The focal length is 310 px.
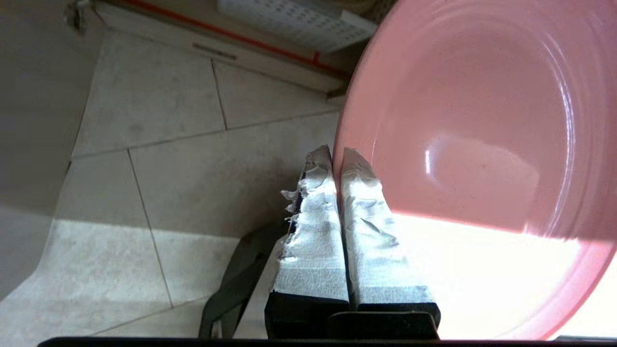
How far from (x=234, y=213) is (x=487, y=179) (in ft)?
1.838

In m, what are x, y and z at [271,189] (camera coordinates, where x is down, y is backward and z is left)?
(0.023, -0.684, 0.084)

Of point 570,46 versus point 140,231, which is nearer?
point 570,46

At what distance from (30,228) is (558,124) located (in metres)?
0.602

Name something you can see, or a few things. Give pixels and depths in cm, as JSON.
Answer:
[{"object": "dish", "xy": [482, 120], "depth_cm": 16.2}]

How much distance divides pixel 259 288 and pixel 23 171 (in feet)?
1.087

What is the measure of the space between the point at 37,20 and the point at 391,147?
384 millimetres

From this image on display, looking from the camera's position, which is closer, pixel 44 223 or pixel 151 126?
pixel 44 223

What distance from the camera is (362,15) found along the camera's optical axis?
1.421 ft

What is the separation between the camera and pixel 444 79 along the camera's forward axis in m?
0.150

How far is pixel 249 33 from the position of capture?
54.5 cm

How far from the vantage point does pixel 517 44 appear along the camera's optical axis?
0.507ft

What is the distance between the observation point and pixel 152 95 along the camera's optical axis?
0.584 m

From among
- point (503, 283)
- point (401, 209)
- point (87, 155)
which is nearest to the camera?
point (401, 209)

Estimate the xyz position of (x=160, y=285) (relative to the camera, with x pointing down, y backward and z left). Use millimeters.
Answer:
(215, -630, 301)

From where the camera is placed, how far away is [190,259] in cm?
64.4

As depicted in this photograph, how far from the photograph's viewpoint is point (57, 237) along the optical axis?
559 millimetres

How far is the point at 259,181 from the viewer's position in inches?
26.51
